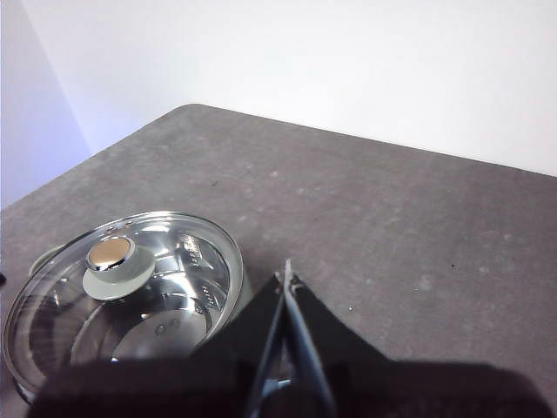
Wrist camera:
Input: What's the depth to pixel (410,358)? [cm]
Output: 46.0 cm
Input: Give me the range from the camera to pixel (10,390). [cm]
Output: 47.6 cm
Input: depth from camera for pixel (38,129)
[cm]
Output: 144.4 cm
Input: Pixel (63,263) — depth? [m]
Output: 0.450 m
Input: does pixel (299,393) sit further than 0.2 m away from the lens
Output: No
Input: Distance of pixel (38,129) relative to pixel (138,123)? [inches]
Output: 17.1 in
